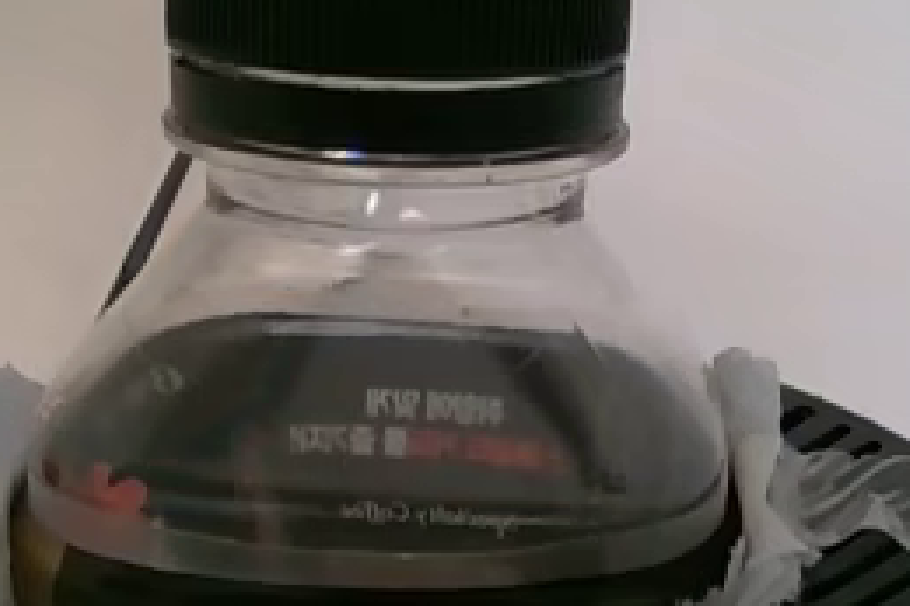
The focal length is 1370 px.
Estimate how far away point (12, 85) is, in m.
0.509
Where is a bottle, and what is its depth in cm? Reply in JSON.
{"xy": [376, 488], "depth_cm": 9.4}
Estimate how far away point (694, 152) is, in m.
0.752
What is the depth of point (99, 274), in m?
0.645
